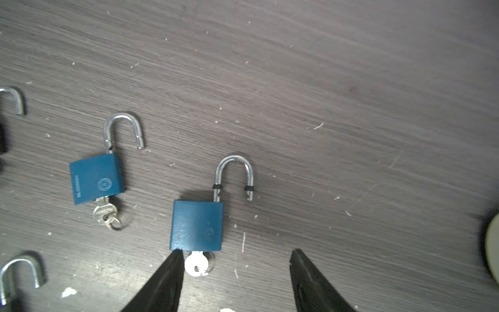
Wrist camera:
Query: Numbering them 1 and 2 from the left in this photo, which gets number 1, the small blue padlock at (96, 172) or the small silver key at (196, 261)?
A. the small silver key
B. the small blue padlock
Result: B
Query: Assuming grippers parked at each side edge of the image and the closer one picks things up, will the right gripper pick up the small blue padlock at (96, 172)?
A. yes
B. no
Result: B
